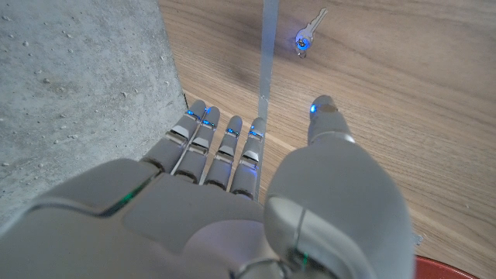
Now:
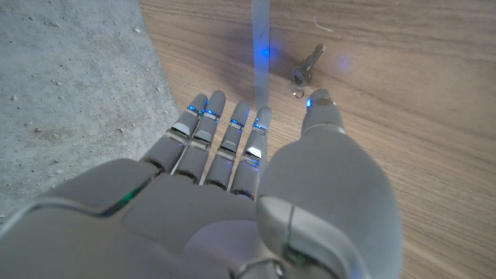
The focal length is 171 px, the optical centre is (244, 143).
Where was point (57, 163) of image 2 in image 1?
[62, 118]
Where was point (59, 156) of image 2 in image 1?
[64, 111]
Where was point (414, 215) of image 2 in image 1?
[390, 166]
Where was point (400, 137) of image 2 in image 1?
[383, 92]
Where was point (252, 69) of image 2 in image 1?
[259, 34]
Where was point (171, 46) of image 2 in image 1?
[180, 13]
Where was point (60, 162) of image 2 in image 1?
[65, 117]
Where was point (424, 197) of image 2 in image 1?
[398, 147]
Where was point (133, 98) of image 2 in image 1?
[138, 63]
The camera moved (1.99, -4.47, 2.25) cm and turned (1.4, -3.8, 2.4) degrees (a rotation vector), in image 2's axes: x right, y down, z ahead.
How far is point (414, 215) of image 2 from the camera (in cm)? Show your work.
In image 1: (390, 166)
Lens distortion: small, but non-square pixels can throw off triangulation
Depth ≈ 17.6 cm
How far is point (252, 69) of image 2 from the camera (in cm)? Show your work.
In image 1: (259, 34)
Lens distortion: small, but non-square pixels can throw off triangulation
Depth ≈ 19.5 cm
